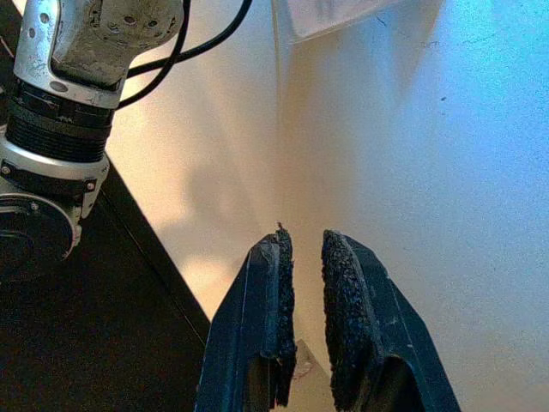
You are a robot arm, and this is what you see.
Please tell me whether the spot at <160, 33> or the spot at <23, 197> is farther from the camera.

The spot at <23, 197>.

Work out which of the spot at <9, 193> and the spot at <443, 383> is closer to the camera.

The spot at <443, 383>.

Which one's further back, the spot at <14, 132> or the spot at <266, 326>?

The spot at <14, 132>.

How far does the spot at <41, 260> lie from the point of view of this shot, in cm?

22.1 cm.

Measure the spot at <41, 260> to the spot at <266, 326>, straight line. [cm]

21.0 cm.

